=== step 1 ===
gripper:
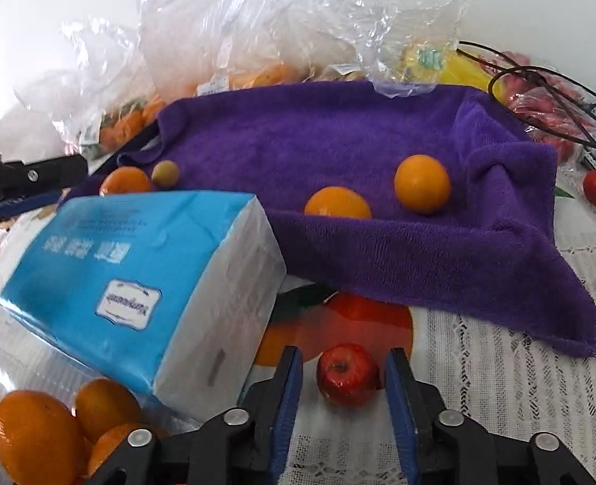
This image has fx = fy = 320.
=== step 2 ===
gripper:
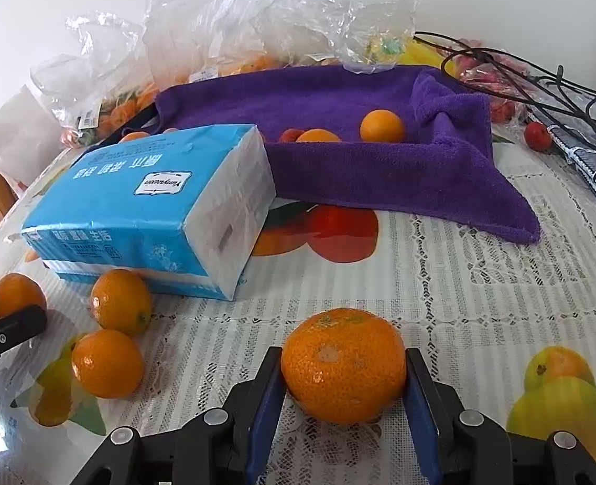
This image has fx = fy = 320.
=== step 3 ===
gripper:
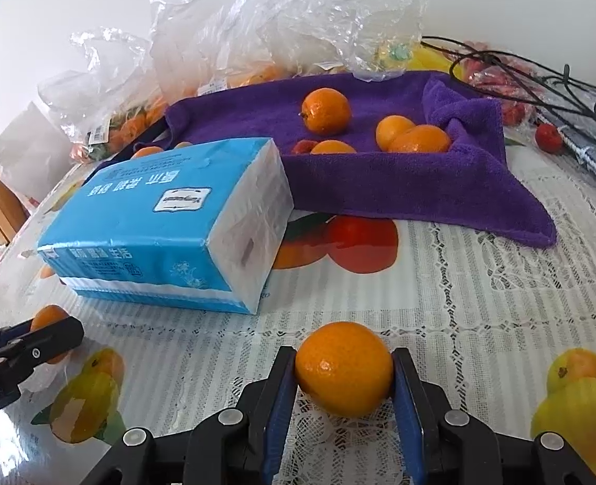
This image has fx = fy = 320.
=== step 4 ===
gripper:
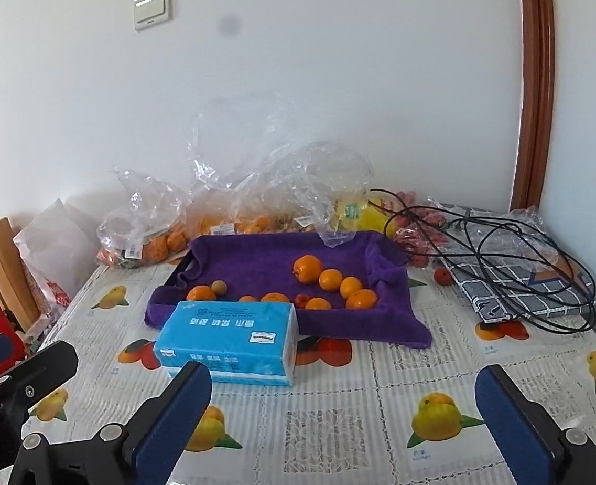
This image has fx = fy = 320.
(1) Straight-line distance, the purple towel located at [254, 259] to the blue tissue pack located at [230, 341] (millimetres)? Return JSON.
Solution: {"answer_mm": 256}
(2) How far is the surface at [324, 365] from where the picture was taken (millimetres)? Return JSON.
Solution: {"answer_mm": 352}
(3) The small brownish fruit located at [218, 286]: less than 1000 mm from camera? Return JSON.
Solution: {"answer": true}
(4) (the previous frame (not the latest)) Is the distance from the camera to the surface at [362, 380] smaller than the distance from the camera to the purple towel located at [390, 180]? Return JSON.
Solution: {"answer": true}
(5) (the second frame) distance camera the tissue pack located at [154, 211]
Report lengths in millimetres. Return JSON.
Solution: {"answer_mm": 124}
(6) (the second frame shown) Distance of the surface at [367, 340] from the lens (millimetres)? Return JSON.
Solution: {"answer_mm": 95}
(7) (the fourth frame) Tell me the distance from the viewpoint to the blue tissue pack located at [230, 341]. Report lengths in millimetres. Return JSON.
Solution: {"answer_mm": 321}
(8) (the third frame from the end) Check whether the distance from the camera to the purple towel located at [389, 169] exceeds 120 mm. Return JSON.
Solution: {"answer": true}
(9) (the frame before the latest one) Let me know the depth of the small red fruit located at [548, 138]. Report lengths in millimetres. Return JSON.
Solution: {"answer_mm": 211}
